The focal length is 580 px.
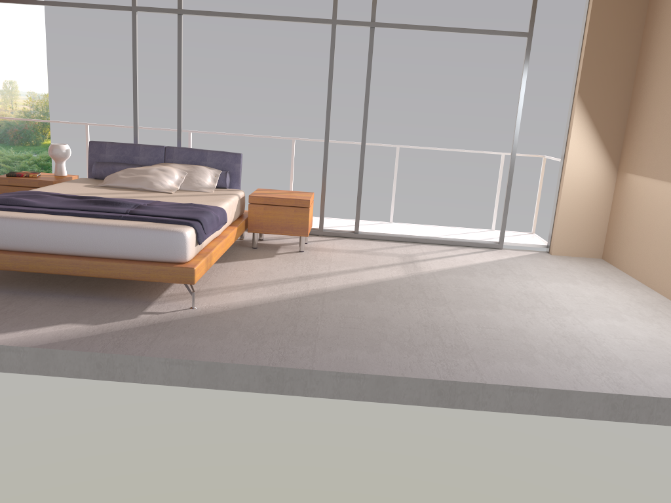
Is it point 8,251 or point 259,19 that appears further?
point 259,19

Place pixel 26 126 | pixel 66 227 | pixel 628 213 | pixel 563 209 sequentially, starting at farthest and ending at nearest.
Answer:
pixel 26 126, pixel 563 209, pixel 628 213, pixel 66 227

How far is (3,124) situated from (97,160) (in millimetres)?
19890

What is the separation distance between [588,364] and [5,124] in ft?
81.2

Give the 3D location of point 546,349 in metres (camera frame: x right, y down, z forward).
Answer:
(1.42, 0.66, 3.91)

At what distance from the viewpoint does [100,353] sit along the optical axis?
339 centimetres

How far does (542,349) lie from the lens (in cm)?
391

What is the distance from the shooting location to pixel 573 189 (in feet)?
21.6

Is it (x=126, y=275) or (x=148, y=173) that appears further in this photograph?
(x=148, y=173)

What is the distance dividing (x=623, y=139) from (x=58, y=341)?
5.94 m

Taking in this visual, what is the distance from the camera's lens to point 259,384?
3399 mm

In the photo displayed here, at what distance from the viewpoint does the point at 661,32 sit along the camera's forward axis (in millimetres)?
5780

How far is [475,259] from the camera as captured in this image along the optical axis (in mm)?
6307

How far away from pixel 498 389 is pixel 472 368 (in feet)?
0.75

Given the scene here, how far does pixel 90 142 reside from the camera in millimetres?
6339

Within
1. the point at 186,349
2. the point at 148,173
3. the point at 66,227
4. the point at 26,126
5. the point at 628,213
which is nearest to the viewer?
the point at 186,349

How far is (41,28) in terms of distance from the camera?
23.1 m

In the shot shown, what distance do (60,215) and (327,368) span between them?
2.40 metres

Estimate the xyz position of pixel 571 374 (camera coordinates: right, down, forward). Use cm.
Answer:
(144, 75, 354)

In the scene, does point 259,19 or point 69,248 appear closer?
point 69,248

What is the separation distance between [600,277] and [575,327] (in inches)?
70.6

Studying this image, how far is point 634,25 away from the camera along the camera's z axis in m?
6.15

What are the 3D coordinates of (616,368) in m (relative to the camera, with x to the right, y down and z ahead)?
(1.78, 0.74, 3.68)
